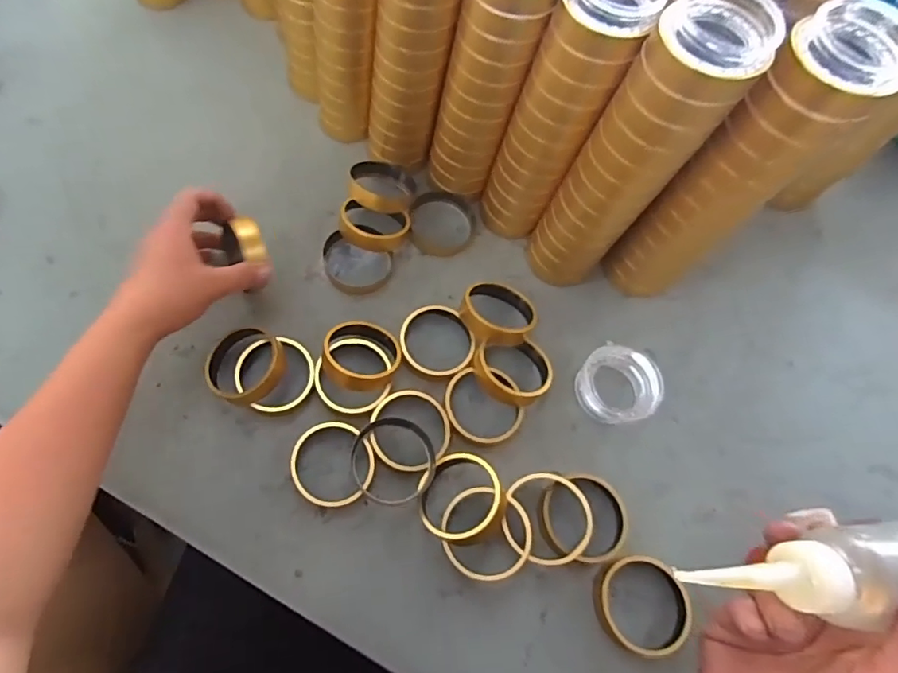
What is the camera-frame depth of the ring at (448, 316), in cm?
49.7
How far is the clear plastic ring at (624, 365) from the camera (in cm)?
48.6
